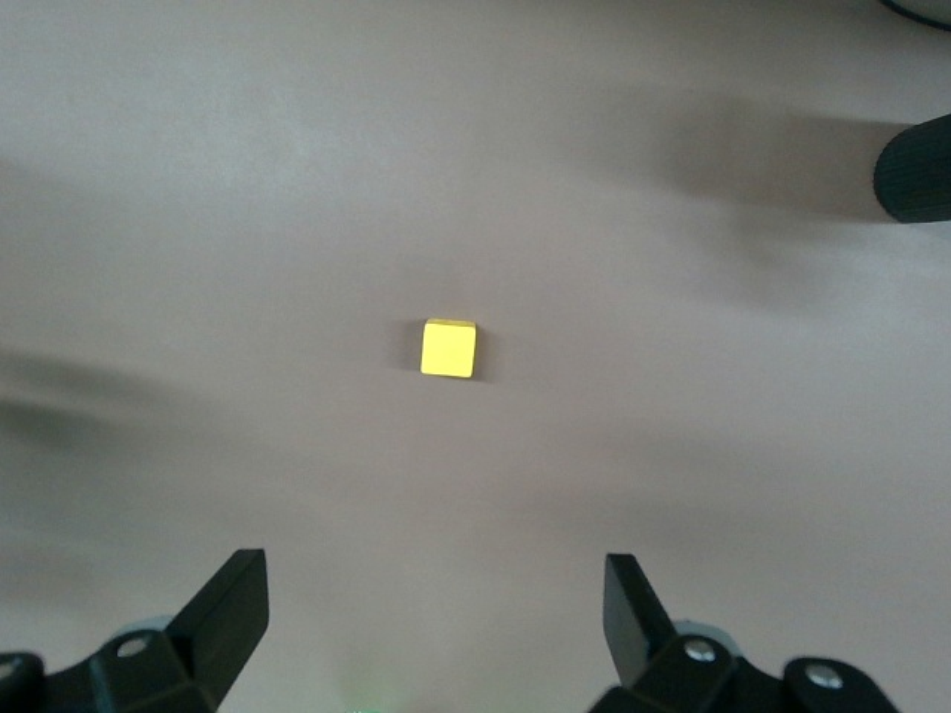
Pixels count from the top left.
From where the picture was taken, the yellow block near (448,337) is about 55.4 centimeters away.
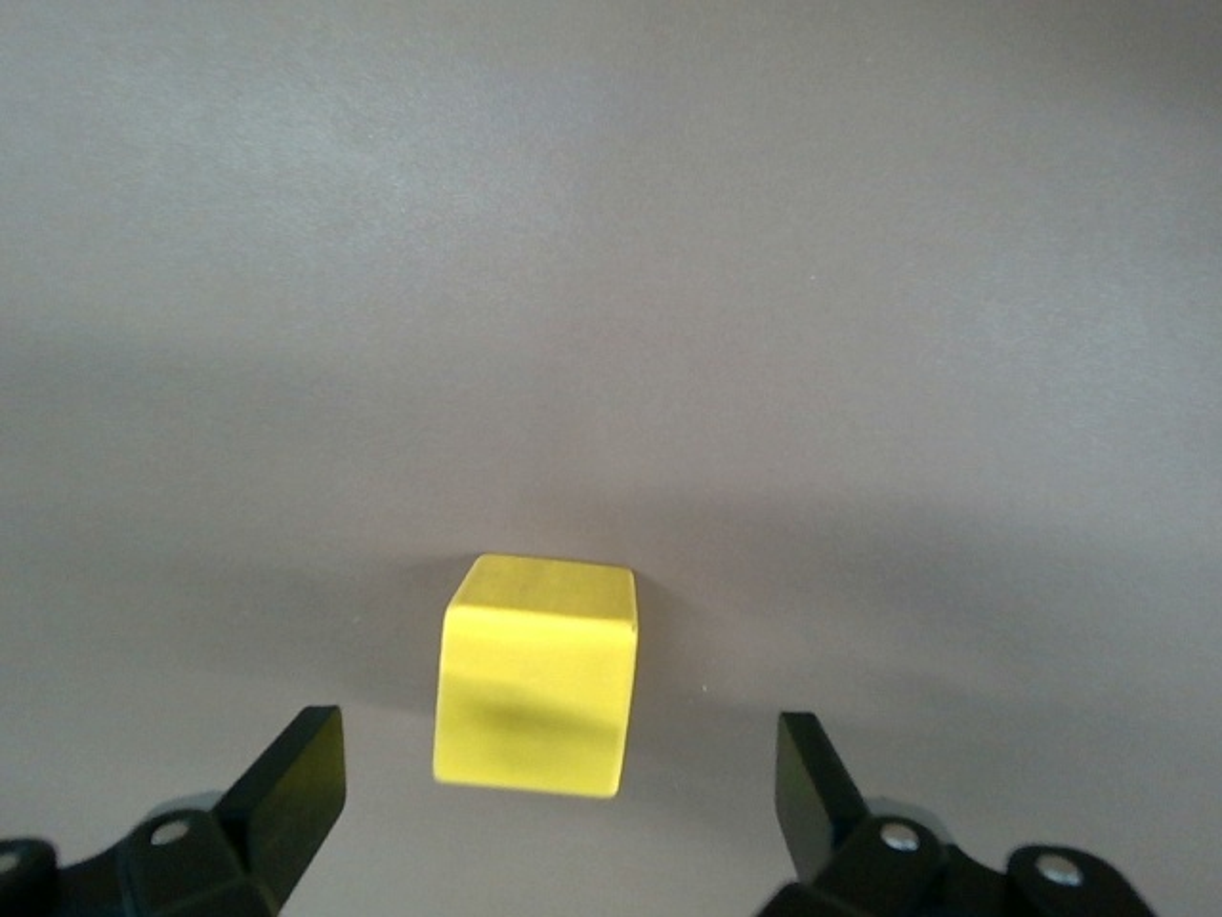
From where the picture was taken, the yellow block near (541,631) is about 18.4 centimeters away.
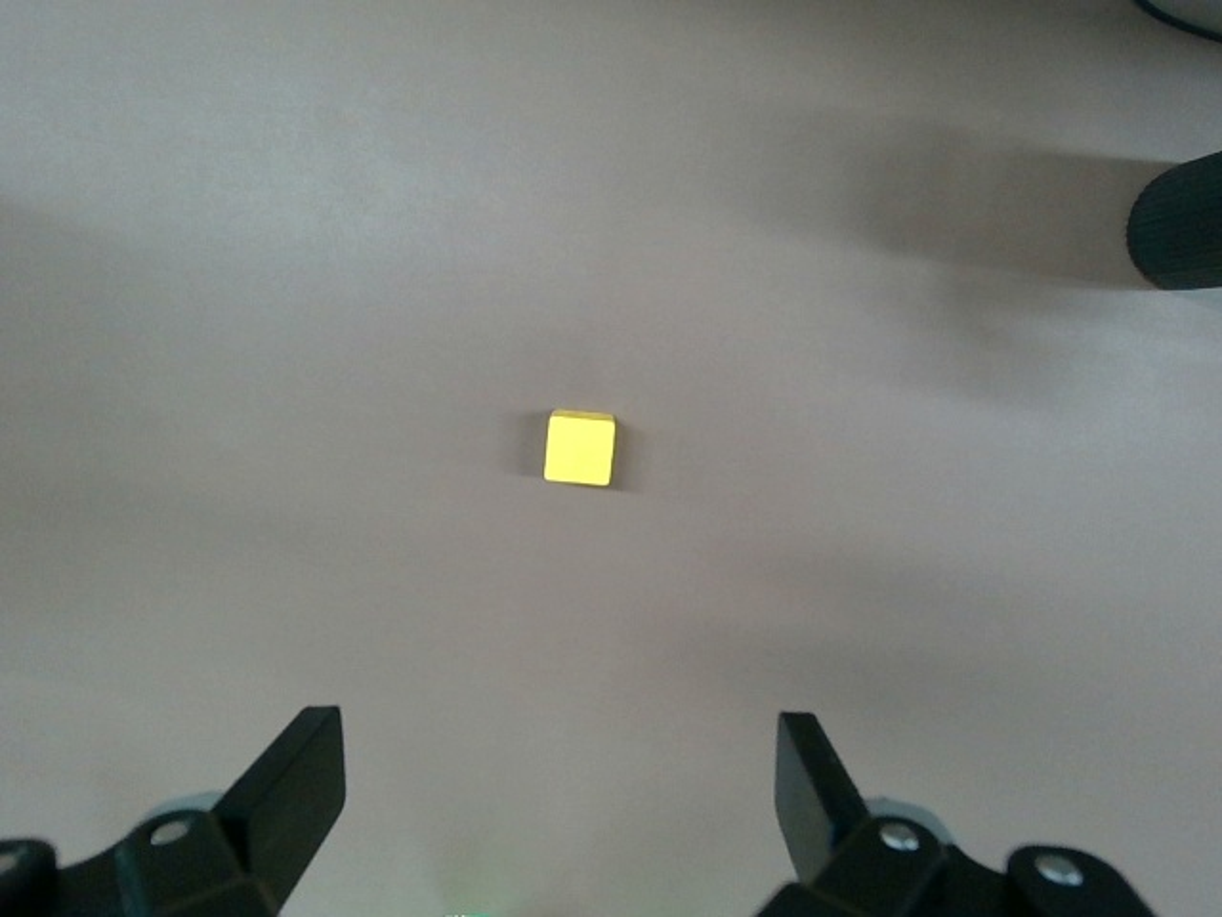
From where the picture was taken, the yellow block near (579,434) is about 55.4 centimeters away.
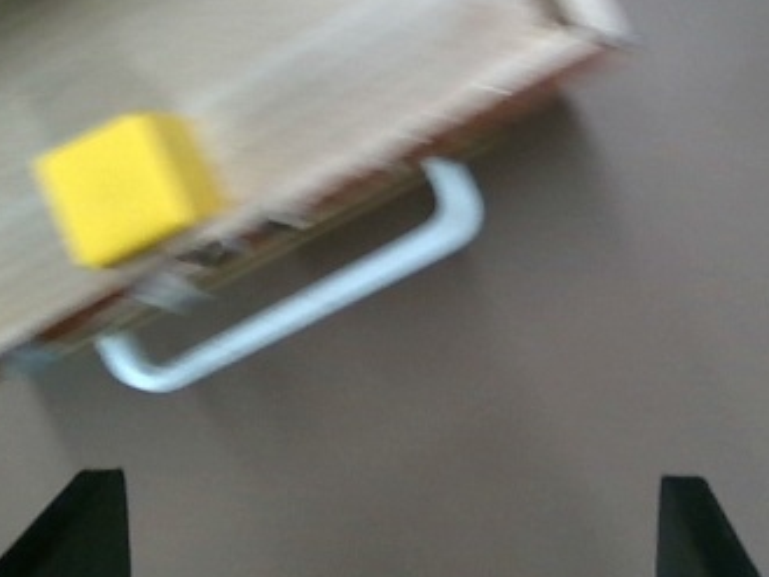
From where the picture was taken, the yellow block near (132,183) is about 35.2 centimeters away.
